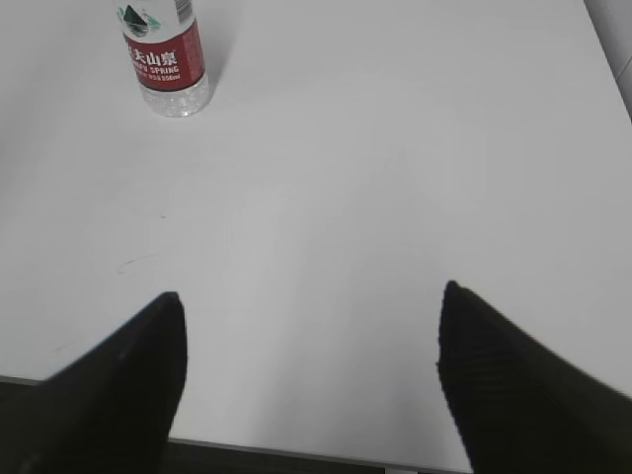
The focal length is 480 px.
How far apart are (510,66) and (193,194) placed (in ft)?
1.23

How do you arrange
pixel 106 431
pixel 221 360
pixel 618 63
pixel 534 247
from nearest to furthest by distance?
pixel 106 431
pixel 221 360
pixel 534 247
pixel 618 63

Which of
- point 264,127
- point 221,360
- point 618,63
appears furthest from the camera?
point 618,63

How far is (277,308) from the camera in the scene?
1.180 feet

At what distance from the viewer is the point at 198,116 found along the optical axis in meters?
0.48

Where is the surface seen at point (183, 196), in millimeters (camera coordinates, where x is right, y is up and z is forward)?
(-116, 20, 418)

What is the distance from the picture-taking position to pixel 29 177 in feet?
1.39

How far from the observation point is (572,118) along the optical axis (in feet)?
1.62

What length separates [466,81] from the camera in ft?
1.72

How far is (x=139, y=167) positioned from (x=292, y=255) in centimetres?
16.5

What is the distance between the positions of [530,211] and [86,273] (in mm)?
367

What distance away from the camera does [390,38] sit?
564mm

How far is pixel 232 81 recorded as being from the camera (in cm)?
50.9

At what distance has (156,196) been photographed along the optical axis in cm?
41.6

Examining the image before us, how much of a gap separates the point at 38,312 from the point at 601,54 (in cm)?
62.1

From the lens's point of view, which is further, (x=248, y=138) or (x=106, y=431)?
(x=248, y=138)

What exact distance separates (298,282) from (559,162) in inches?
10.84

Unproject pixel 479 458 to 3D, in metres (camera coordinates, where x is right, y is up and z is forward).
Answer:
(0.032, -0.048, 0.098)

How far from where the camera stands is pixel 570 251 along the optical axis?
0.40 metres

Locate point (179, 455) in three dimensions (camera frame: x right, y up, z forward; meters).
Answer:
(-0.086, -0.146, 0.301)

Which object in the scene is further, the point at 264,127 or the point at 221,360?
the point at 264,127

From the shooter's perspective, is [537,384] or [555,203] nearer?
[537,384]

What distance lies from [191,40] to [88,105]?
0.14 metres
